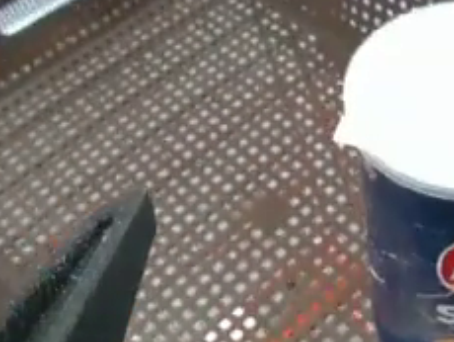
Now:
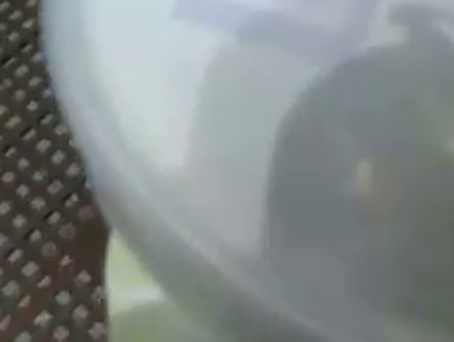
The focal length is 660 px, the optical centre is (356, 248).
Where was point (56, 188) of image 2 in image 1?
[231, 183]
